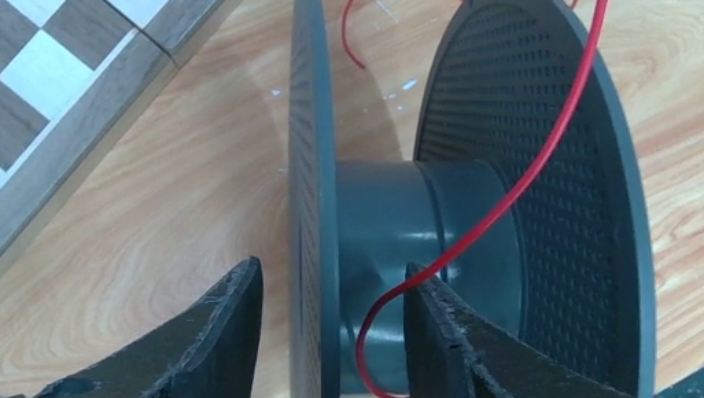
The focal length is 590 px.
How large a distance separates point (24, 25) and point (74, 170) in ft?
0.23

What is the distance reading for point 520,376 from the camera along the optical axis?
8.2 cm

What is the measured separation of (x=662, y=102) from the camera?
0.33 m

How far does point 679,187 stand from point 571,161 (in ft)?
0.71

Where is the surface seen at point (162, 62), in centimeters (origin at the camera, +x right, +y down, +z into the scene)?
(-8.8, -6.3, 27.3)

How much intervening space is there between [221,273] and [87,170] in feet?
0.27

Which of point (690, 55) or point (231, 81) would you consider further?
point (690, 55)

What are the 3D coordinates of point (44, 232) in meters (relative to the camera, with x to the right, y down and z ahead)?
(-0.151, 0.016, 0.285)

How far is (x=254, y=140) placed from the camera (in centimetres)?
30.2

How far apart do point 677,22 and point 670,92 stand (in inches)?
1.58

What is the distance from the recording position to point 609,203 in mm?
146

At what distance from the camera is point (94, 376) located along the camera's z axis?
0.255 feet

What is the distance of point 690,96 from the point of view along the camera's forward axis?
337 mm

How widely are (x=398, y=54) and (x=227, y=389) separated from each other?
0.813 feet

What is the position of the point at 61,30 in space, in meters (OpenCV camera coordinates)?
(-0.133, -0.077, 0.266)

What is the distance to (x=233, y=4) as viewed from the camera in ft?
0.97

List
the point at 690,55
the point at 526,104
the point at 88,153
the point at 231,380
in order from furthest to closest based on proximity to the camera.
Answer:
the point at 690,55 → the point at 88,153 → the point at 526,104 → the point at 231,380

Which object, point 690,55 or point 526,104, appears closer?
point 526,104

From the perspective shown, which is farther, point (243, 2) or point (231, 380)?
point (243, 2)

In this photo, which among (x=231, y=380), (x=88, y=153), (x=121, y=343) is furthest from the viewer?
(x=121, y=343)

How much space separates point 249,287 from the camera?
0.402 ft

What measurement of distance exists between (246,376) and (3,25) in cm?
22.9

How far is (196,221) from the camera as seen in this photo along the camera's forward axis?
0.972 ft
